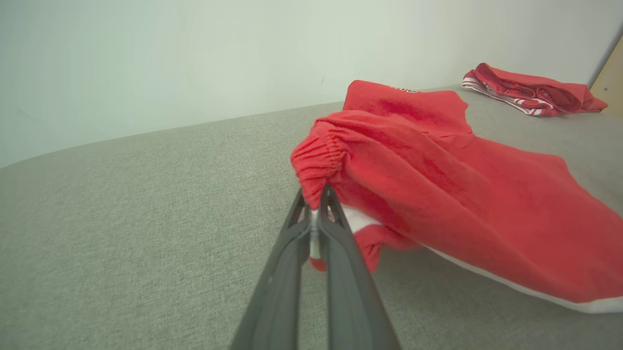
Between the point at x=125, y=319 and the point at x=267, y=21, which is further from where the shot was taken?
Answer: the point at x=267, y=21
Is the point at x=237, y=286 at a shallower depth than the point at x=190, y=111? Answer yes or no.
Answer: yes
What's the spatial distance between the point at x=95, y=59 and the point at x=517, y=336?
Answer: approximately 0.660 m
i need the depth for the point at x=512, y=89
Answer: approximately 0.403 m
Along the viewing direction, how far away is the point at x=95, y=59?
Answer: approximately 0.399 m
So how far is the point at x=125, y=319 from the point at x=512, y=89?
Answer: approximately 0.602 m
